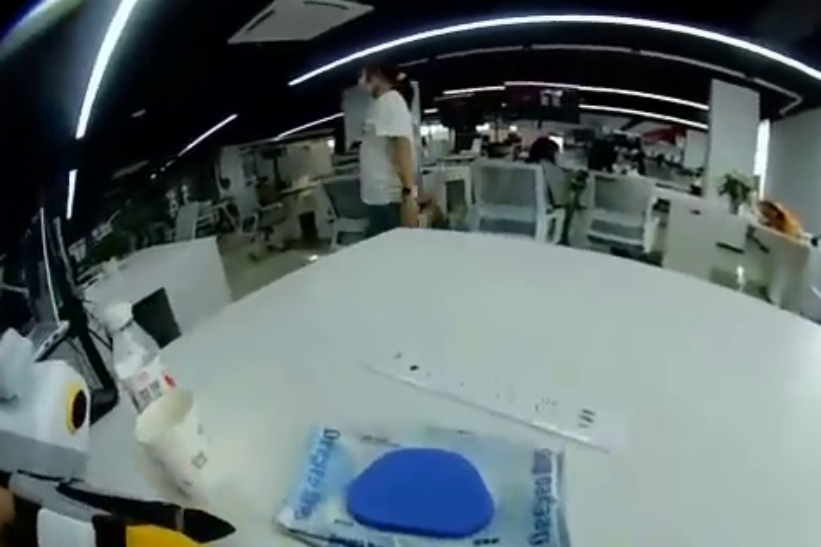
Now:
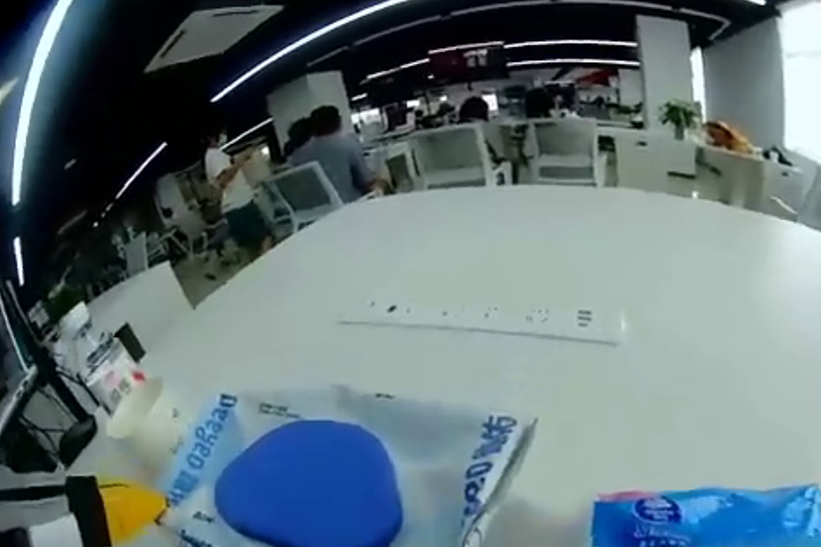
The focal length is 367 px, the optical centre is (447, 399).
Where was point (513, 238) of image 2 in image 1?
[545, 311]
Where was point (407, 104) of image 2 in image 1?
[476, 129]
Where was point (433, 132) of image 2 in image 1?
[496, 164]
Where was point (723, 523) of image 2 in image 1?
out of view
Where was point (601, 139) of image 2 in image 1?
[657, 200]
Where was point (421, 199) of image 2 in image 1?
[467, 241]
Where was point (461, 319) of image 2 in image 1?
[475, 394]
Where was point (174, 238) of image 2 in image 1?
[225, 209]
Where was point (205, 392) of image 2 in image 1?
[227, 402]
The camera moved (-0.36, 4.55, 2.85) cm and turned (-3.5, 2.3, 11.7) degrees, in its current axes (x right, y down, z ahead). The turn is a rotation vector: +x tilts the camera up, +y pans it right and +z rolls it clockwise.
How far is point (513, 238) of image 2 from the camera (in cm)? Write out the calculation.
In image 1: (545, 311)
Lens distortion: too large to triangulate
Estimated depth ≈ 48.4 cm
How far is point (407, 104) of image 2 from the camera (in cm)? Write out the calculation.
In image 1: (476, 129)
Lens distortion: too large to triangulate
Estimated depth ≈ 294.1 cm
